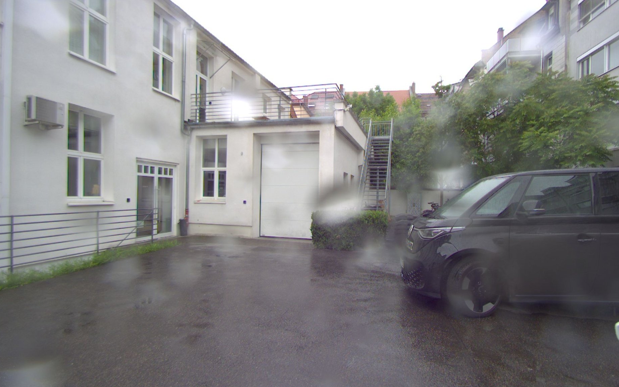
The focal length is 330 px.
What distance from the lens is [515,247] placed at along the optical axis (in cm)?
412

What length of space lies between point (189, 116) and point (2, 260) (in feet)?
24.6

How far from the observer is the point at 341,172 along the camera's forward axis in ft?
45.3

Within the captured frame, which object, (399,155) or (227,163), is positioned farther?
(399,155)

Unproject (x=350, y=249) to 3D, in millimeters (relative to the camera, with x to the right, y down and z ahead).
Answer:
(1075, 1418, 8705)

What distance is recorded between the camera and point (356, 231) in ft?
28.8

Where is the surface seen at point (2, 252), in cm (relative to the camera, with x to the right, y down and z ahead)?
(-634, 118, 686)

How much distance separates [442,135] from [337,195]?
727 cm

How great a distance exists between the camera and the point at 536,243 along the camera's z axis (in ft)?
13.3

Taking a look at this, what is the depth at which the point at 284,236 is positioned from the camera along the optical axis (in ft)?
39.8

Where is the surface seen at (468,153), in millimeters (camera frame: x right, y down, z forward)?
(7404, -1774, 15408)

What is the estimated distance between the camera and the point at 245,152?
11.8m

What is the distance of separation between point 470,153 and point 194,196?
12.1 m

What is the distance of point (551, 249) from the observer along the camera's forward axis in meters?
4.08

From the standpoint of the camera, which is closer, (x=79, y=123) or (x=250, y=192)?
(x=79, y=123)

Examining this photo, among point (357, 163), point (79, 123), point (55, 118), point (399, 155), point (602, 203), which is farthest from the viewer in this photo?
point (399, 155)

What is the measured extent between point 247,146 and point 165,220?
4058 mm

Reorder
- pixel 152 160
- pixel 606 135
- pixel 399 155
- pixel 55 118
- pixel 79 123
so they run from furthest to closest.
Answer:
pixel 399 155 > pixel 606 135 > pixel 152 160 > pixel 79 123 > pixel 55 118

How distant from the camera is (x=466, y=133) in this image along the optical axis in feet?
50.4

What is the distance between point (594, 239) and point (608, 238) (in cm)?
13

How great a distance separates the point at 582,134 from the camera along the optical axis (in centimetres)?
1219

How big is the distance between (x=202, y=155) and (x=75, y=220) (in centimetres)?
523

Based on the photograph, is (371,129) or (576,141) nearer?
(576,141)
